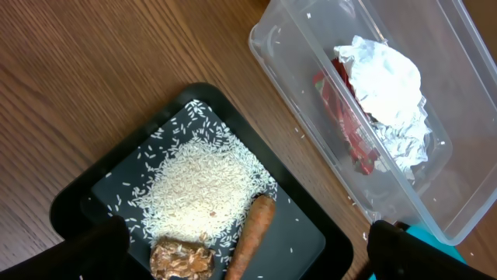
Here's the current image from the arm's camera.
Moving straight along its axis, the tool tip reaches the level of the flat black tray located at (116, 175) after fourteen centimetres.
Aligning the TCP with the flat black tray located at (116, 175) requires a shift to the left.
